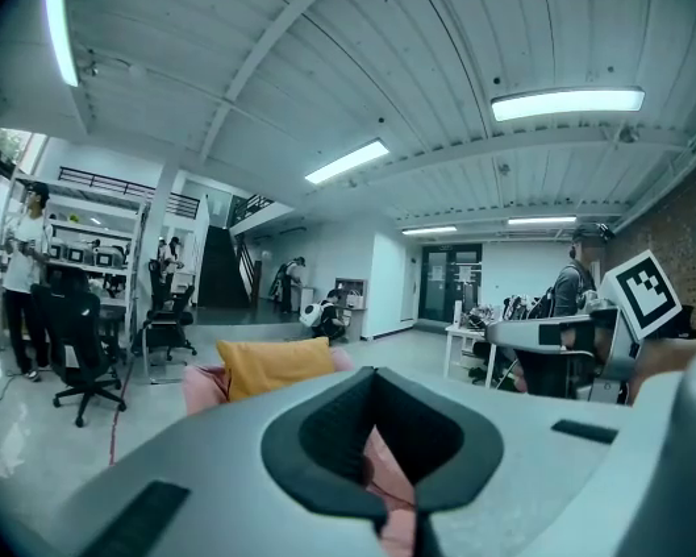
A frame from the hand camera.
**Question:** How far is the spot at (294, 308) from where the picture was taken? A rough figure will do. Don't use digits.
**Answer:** Five hundred seven centimetres.

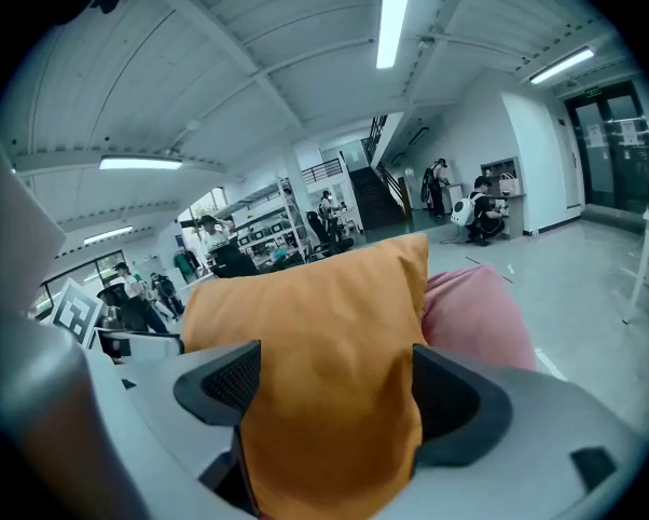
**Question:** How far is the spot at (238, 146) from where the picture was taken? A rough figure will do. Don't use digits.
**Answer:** Two hundred forty-eight centimetres.

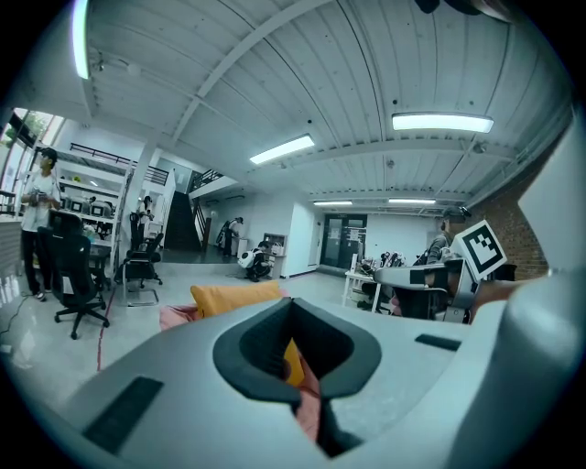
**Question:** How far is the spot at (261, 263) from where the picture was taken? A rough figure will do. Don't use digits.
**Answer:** Three hundred thirty centimetres.

